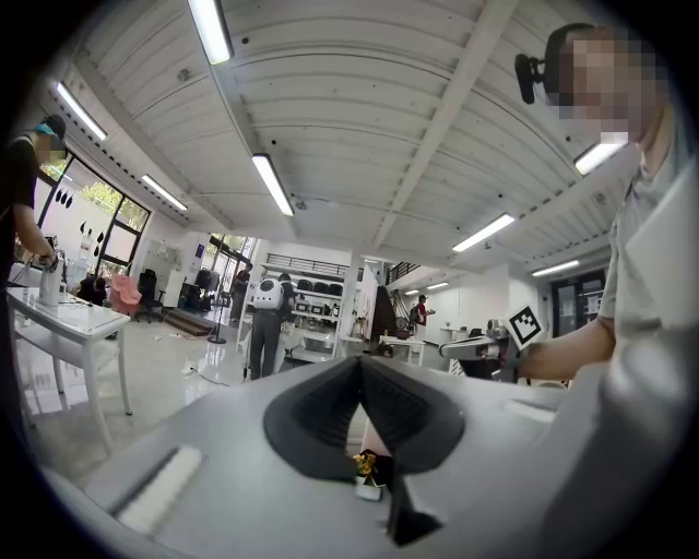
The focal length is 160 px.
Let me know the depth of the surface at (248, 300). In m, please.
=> 2.688 m
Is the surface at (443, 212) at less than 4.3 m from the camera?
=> Yes
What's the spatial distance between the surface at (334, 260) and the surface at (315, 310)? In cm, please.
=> 297.8 cm
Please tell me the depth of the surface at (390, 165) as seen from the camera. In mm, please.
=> 1726 mm
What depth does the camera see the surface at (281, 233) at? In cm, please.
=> 380.1 cm
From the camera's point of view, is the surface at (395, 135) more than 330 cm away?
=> No
